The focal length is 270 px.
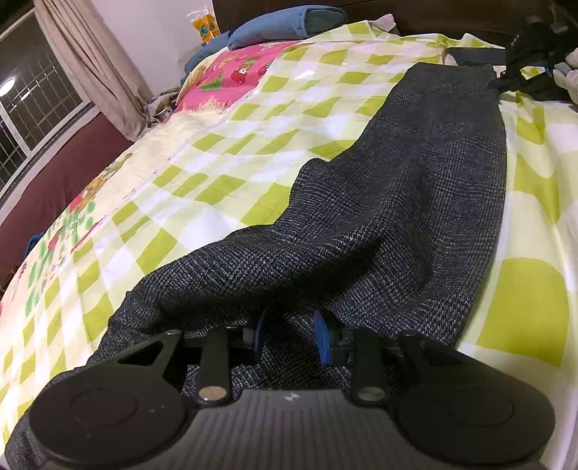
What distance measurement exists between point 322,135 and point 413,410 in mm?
330

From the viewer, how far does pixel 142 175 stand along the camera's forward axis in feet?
1.726

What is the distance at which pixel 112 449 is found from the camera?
3.4 cm

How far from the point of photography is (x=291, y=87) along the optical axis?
0.509 metres

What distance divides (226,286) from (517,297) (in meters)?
0.161

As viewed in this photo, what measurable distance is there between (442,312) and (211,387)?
0.113 meters

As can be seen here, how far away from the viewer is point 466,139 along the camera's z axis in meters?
0.189

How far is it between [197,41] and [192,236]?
2142 mm

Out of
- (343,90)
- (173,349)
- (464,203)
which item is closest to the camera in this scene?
(173,349)

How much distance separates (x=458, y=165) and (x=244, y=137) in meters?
0.366

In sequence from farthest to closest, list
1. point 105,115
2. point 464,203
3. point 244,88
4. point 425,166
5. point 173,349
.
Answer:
point 105,115 > point 244,88 > point 425,166 > point 464,203 > point 173,349

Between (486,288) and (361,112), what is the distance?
28.5cm

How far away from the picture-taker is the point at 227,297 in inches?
5.39

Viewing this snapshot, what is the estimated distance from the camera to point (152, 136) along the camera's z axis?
76.6 cm

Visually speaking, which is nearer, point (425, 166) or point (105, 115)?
point (425, 166)

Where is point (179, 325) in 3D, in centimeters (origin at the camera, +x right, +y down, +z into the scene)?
(-6.9, 4.6, 15.4)

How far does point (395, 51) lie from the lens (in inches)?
16.70

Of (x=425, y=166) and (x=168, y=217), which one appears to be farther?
(x=168, y=217)

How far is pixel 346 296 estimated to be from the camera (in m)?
0.146

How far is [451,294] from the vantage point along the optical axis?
125mm

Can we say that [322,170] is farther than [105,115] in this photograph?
No

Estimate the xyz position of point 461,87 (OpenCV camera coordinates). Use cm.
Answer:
(23.1, -22.1, 26.1)

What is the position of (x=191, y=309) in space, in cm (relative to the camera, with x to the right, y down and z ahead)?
(-5.7, 3.3, 14.5)
